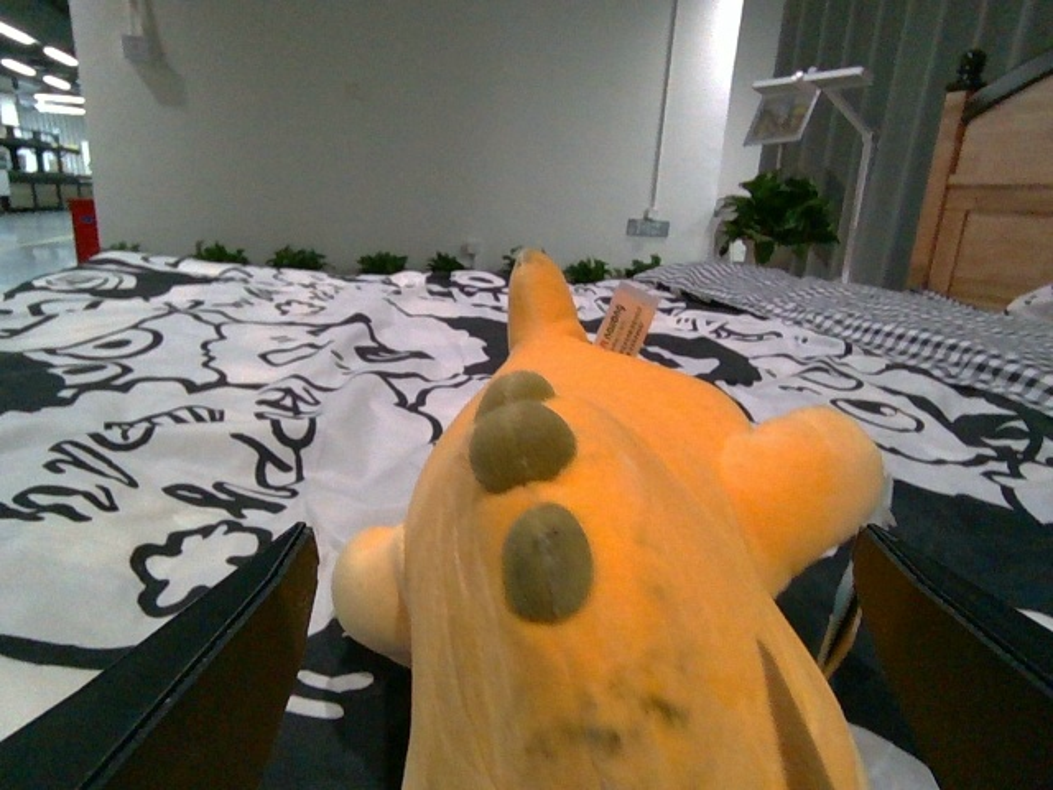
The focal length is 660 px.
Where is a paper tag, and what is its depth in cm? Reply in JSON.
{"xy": [626, 321], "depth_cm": 30.3}
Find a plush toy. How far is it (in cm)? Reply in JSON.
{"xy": [658, 478], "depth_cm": 14.7}
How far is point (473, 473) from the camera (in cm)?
13.8
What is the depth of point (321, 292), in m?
1.048
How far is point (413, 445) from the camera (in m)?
0.478
